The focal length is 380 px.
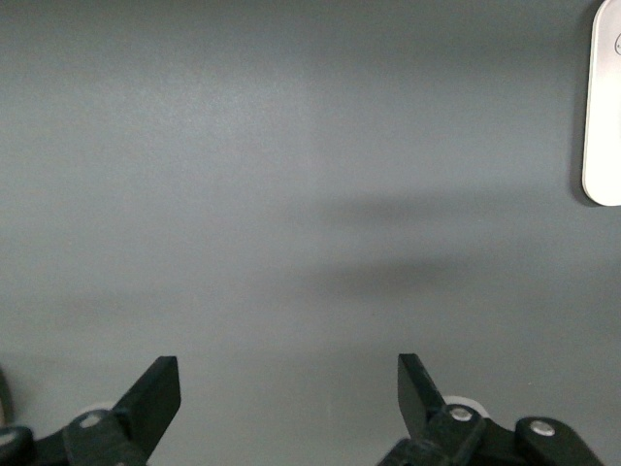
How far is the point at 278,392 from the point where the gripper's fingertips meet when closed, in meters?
0.346

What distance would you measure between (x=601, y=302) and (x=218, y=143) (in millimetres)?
495

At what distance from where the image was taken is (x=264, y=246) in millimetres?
433

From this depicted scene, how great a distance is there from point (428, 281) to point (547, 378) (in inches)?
8.47

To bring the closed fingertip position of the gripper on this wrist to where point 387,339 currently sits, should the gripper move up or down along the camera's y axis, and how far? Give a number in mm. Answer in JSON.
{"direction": "down", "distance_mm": 64}

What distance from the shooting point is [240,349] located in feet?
1.523

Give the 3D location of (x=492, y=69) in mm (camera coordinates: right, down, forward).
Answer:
(189, -177, 394)

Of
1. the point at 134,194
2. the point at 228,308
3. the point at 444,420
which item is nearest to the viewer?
the point at 444,420

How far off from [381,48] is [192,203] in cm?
26.2

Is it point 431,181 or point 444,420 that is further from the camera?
point 431,181

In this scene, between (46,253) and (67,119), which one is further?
(46,253)

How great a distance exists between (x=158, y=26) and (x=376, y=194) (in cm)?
28.5

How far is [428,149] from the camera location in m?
0.412

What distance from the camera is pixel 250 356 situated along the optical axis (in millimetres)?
467

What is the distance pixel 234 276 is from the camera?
44.1 centimetres

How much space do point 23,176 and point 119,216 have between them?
11.0cm

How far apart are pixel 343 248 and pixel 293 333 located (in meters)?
0.124

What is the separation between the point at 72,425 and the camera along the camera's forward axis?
10.5 cm

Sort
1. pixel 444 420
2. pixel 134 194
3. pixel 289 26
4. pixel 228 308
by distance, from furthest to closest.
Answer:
pixel 228 308 > pixel 134 194 > pixel 289 26 > pixel 444 420

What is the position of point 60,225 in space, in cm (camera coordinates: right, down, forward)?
(-28.6, -1.3, 42.2)

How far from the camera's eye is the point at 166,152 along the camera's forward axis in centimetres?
40.7

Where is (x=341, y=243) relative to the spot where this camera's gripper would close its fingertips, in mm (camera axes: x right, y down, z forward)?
(42, -55, 270)

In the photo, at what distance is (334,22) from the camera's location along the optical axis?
381 millimetres

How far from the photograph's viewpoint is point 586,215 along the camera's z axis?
0.434m

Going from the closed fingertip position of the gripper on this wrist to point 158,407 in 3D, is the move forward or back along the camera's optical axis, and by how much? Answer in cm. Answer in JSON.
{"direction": "back", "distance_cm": 3.3}

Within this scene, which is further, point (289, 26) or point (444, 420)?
point (289, 26)

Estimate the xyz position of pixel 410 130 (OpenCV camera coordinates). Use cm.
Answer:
(10.6, -11.6, 40.7)
